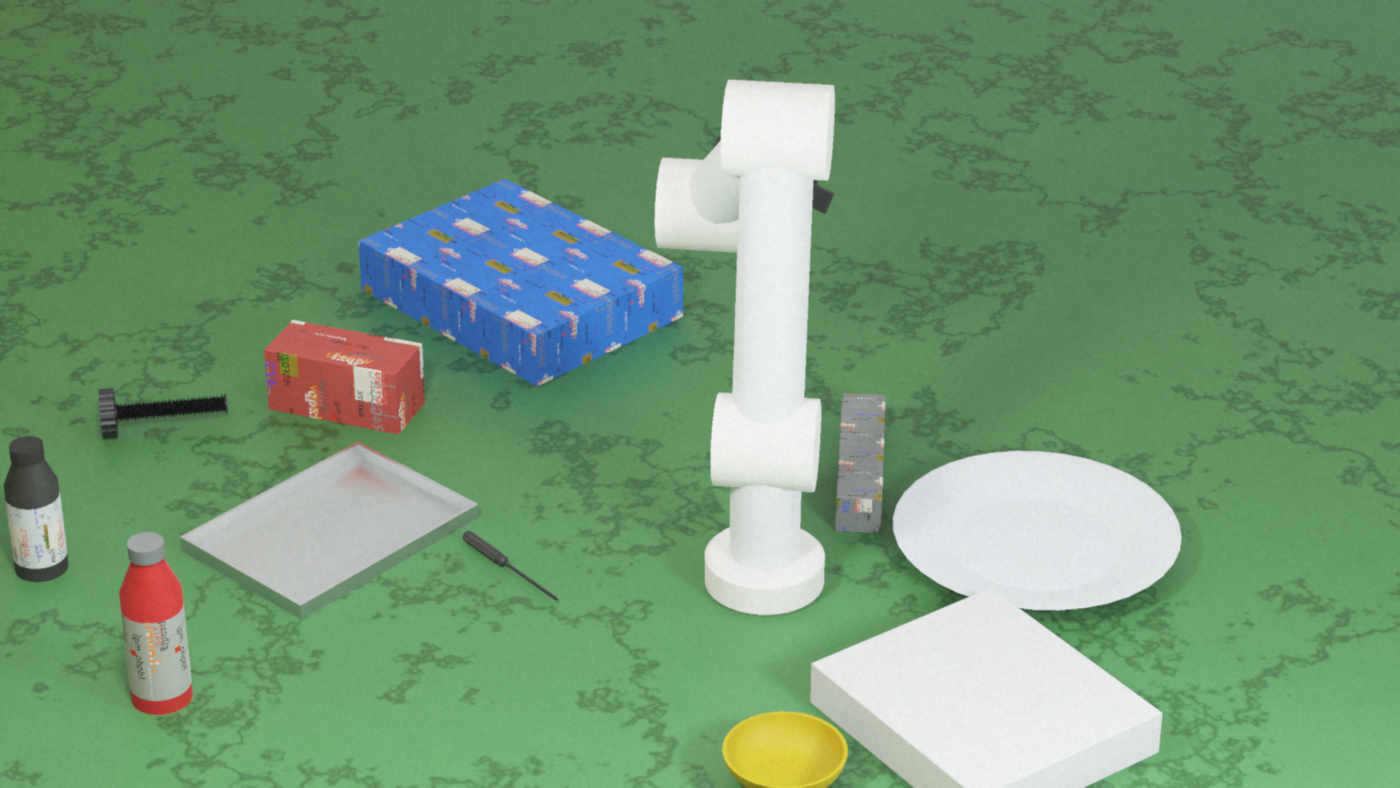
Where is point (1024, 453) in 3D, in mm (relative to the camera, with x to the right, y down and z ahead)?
(307, 56, 2944)

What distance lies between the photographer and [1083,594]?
2.76 meters

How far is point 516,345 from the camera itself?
3.09 m

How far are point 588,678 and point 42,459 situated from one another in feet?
1.73

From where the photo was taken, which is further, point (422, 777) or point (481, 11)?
point (481, 11)

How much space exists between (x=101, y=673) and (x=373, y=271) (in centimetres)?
68.5

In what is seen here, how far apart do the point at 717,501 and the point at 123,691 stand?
0.59 meters

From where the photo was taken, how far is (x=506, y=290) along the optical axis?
3137mm

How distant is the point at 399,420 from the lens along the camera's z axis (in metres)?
3.01

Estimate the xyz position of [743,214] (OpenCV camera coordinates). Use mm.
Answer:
(37, -152, 2644)

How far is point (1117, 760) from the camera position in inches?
100.64

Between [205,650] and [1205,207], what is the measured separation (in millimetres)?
1289

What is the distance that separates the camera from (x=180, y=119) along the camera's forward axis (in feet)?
11.83

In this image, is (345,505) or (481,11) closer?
(345,505)

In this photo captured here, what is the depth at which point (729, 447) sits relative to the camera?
2.68 metres

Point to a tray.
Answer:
(329, 529)

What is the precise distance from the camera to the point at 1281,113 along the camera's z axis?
3.62 metres

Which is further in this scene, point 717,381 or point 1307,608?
point 717,381

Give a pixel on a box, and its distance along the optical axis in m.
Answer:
(345, 376), 2.999 m
